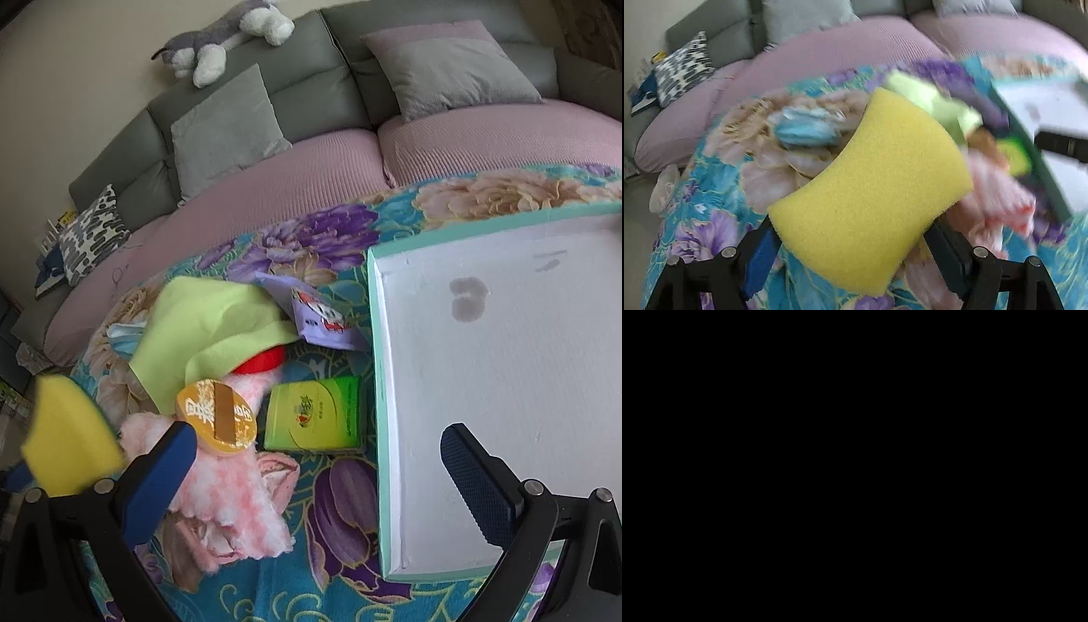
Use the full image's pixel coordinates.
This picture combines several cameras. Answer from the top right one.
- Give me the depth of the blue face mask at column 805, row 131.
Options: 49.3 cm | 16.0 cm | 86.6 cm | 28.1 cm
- 28.1 cm
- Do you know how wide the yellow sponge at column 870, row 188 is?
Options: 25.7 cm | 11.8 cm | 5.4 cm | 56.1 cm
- 5.4 cm
